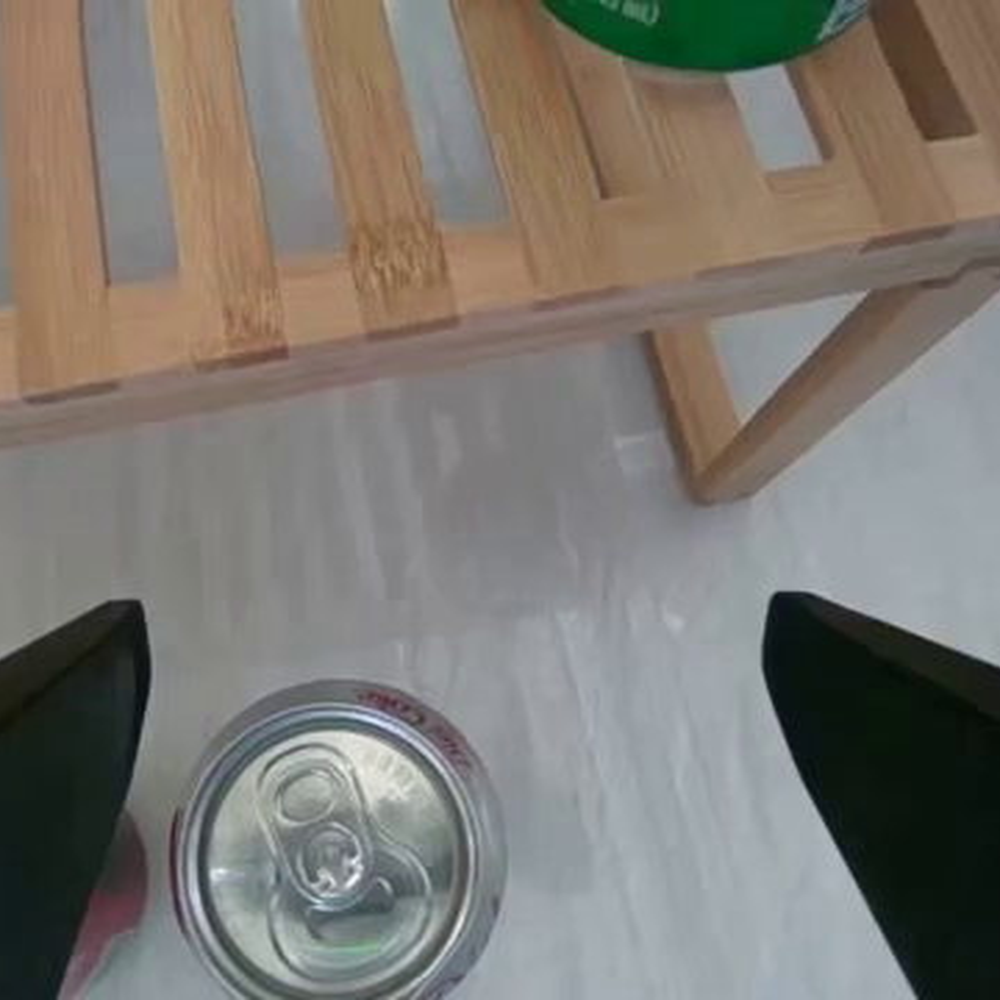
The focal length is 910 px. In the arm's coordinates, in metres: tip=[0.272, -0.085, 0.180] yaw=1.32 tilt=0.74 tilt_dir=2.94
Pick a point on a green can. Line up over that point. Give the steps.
Green can: at (740, 43)
Going straight down, the gripper lands at: (443, 721)
Error right in the picture ≈ 0.047 m
Error up in the picture ≈ 0.095 m
Picture right, in the arm's axes = (cos(yaw), sin(yaw)) = (cos(1.32), sin(1.32)) = (0.248, 0.969)
Picture up, in the arm's axes = (-sin(yaw), cos(yaw)) = (-0.969, 0.248)
Move = error right · picture right + error up · picture up = 0.047 · (0.248, 0.969) + 0.095 · (-0.969, 0.248) = (-0.080, 0.069) m
New position = tip + move = (0.272, -0.085) + (-0.080, 0.069) = (0.192, -0.016) m
Length of the move = √((-0.080)² + 0.069²) = 0.106 m
Lined up to begin with (within 0.02 m)? 0.106 ≥ 0.02, so no
